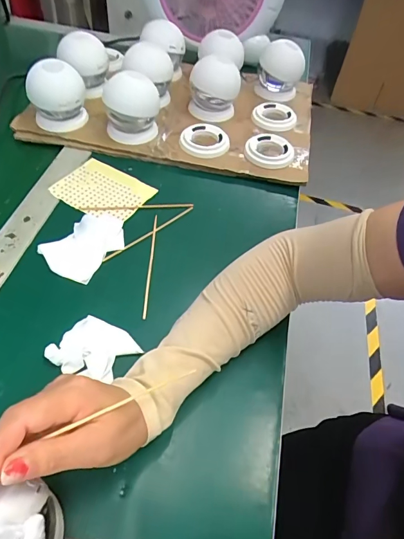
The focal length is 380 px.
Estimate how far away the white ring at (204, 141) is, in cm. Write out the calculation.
Opposite edges: (179, 141), (229, 141)
Real size ≈ 7.4 cm
Size in the image = 229 − 179 = 50 px
Distance = focal length × real size / size in the image = 380 × 7.4 / 50 = 56.2 cm
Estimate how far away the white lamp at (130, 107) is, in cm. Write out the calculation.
Opposite edges: (130, 70), (130, 145)
Real size ≈ 10.4 cm
Size in the image = 145 − 70 = 75 px
Distance = focal length × real size / size in the image = 380 × 10.4 / 75 = 52.7 cm
